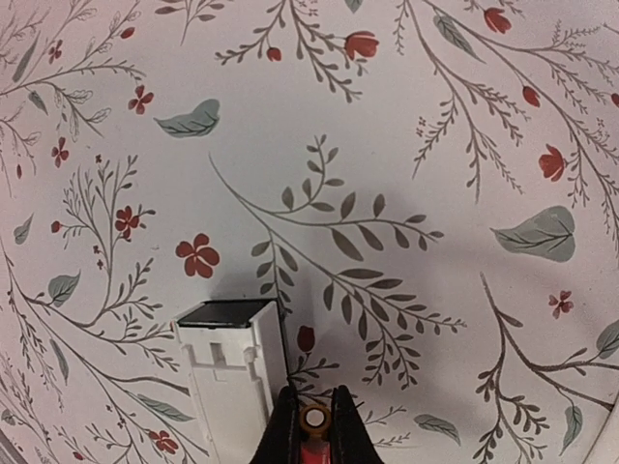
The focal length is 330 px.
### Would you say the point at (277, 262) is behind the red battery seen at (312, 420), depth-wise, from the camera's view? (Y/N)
Y

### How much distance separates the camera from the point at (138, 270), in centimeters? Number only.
11.8

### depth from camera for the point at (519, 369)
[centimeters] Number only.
9.6

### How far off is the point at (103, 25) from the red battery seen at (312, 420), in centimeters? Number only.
18.7

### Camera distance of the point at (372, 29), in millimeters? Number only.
98

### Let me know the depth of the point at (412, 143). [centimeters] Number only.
9.9

